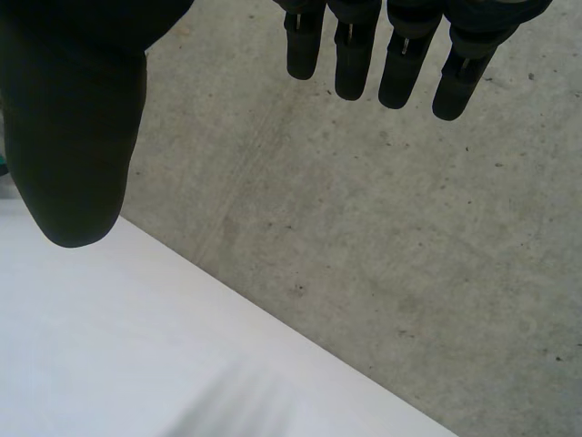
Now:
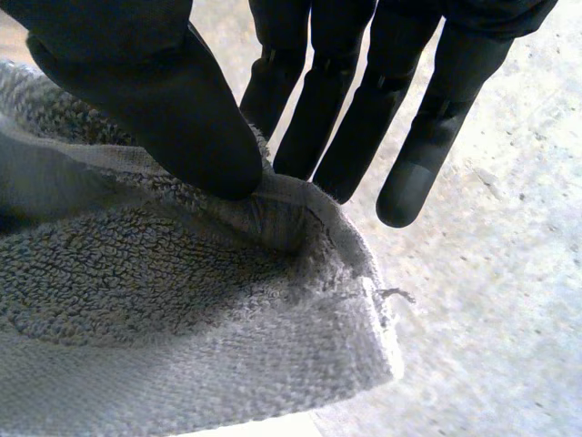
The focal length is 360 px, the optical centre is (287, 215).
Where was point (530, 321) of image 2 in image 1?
out of view
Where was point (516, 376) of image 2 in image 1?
out of view
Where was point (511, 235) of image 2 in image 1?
[537, 119]
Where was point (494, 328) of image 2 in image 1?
[563, 223]
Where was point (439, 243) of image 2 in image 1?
[466, 160]
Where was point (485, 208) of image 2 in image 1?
[497, 104]
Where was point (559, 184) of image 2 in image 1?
[565, 46]
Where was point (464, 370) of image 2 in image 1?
[551, 281]
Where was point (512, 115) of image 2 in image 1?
out of view
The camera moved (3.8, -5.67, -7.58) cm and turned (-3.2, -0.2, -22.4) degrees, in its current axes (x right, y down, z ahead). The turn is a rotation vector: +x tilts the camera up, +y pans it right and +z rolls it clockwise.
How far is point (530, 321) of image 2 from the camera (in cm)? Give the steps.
Same point in image 1: out of view, so can't triangulate
Estimated depth ≈ 64.5 cm
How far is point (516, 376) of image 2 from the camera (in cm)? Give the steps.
Same point in image 1: out of view, so can't triangulate
Estimated depth ≈ 65.0 cm
